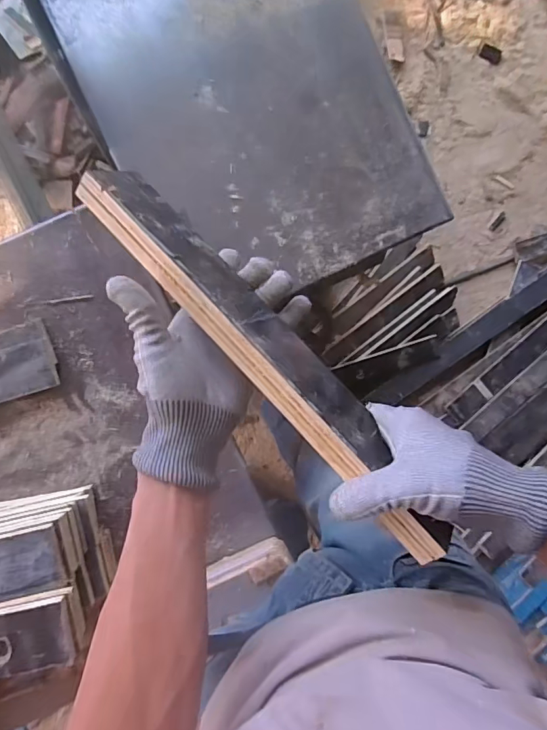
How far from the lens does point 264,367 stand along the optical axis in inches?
14.02

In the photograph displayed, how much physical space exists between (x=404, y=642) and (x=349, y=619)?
0.05m

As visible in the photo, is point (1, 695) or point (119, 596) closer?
point (119, 596)

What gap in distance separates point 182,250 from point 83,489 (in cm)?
38.5

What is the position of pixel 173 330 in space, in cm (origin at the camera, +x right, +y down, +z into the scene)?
(-8.3, -2.9, 38.1)

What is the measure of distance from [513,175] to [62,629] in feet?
5.08

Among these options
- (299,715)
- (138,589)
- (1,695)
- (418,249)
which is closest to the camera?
(299,715)

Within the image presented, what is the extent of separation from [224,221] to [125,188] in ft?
0.82

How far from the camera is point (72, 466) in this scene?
0.63m

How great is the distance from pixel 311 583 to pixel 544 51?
1.58m

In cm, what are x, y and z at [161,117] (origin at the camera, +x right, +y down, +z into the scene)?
(-14.8, -32.5, 61.0)

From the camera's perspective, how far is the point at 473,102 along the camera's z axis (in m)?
1.38

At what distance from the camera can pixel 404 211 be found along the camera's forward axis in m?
0.63

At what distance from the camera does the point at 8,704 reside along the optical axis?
0.57 metres

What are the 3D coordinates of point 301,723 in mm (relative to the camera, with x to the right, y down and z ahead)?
(17, 219, 288)

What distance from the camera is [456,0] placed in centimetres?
131.5

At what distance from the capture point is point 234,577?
60.1cm

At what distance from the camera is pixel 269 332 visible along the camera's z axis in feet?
1.26

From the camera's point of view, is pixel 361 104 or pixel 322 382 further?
pixel 361 104

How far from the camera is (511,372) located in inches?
54.12

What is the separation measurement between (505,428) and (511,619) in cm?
105.0

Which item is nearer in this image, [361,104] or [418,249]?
[361,104]

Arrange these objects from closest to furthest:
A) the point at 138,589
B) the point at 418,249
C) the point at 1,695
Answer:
1. the point at 138,589
2. the point at 1,695
3. the point at 418,249
